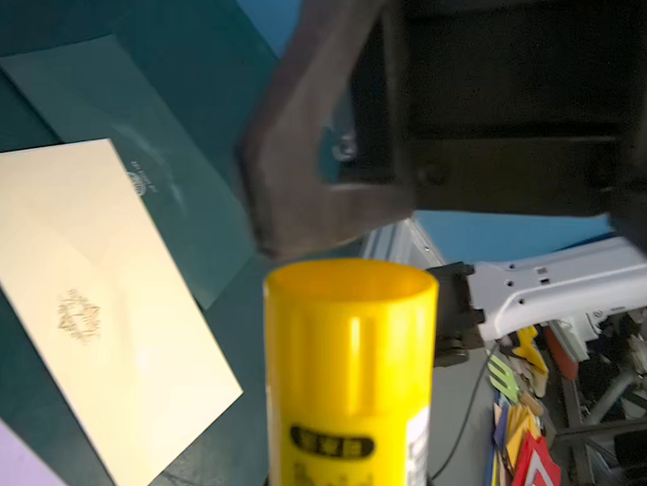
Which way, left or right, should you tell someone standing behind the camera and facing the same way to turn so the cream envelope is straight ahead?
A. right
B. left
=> B. left
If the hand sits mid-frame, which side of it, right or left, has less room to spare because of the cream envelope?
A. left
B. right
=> A. left
